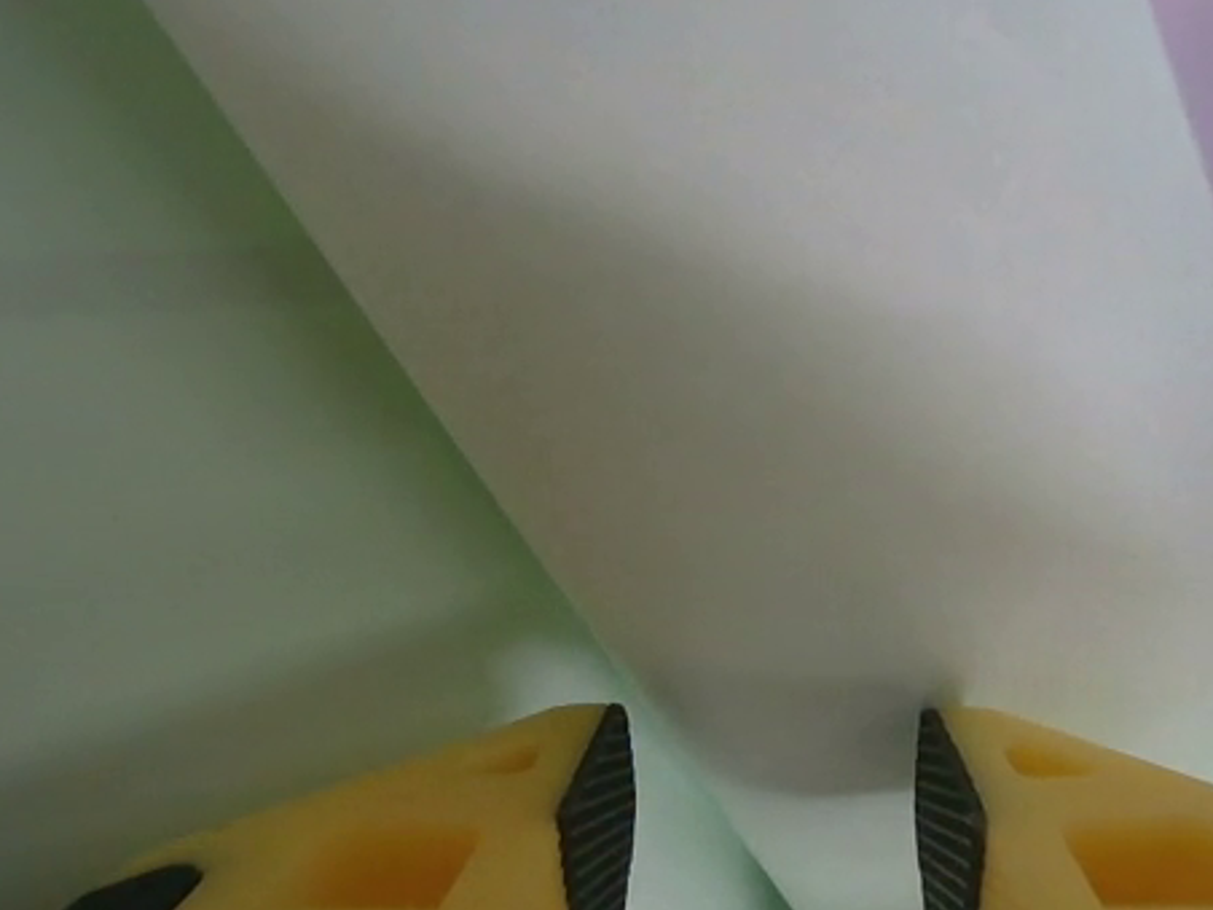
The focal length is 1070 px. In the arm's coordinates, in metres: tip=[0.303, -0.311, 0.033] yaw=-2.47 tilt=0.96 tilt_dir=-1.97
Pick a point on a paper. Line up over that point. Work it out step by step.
Paper: at (712, 256)
Where the gripper would land: (696, 729)
Gap right in the image: about -0.012 m
Gap up in the image: about 0.043 m
Image right, in the arm's axes = (cos(yaw), sin(yaw)) = (cos(-2.47), sin(-2.47)) = (-0.783, -0.622)
Image up, in the arm's axes = (-sin(yaw), cos(yaw)) = (0.622, -0.783)
Move = gap right * image right + gap up * image up = -0.012 * (-0.783, -0.622) + 0.043 * (0.622, -0.783) = (0.036, -0.026) m
Goal = tip + move = (0.303, -0.311) + (0.036, -0.026) = (0.339, -0.337) m
Length of the move = sqrt(0.036^2 + (-0.026)^2) = 0.044 m
Lined up before the move (within 0.02 m)? 0.044 >= 0.02, so no
